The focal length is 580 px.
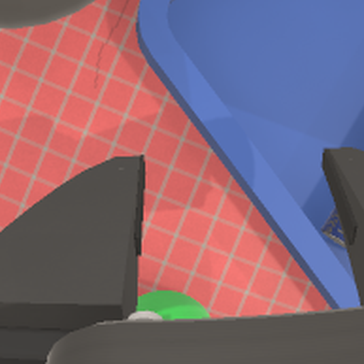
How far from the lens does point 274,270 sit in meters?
0.179

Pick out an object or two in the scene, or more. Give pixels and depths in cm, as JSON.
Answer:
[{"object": "tray", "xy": [353, 46], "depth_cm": 17.4}]

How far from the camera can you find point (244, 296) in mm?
178

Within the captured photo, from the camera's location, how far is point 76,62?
0.167 m

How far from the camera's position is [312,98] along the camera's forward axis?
0.173 m
